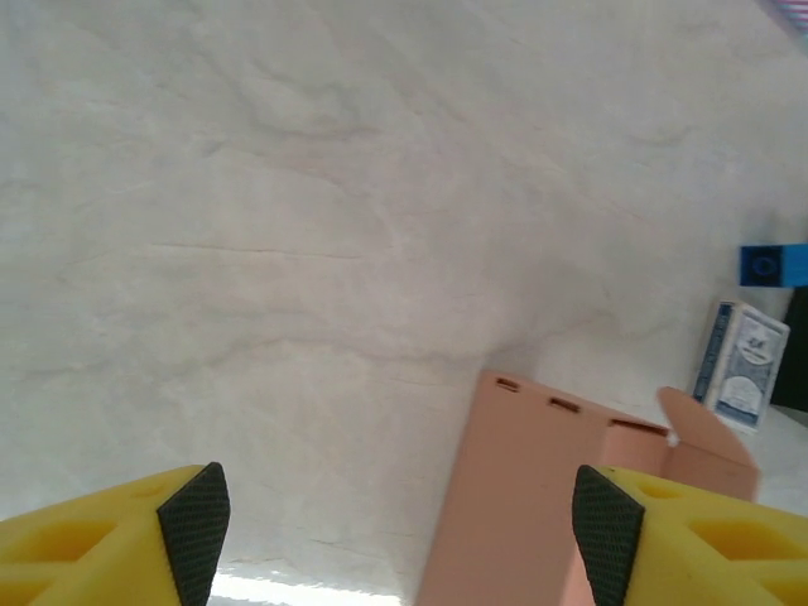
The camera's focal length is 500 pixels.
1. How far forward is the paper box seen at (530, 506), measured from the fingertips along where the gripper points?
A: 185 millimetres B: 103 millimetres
B
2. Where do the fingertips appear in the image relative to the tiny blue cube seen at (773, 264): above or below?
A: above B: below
B
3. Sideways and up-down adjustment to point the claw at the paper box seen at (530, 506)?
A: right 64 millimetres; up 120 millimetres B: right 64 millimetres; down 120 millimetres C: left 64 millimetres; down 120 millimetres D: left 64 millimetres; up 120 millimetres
B
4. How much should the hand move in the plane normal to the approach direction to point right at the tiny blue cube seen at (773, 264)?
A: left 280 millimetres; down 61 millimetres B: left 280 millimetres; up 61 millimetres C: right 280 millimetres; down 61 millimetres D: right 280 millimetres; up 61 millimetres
C
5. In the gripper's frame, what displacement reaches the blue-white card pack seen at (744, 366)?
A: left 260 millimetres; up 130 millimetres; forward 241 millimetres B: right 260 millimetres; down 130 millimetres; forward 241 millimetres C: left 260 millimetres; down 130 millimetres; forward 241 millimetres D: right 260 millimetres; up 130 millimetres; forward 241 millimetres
B
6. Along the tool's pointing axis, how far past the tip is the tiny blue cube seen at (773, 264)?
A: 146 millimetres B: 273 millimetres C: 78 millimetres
B
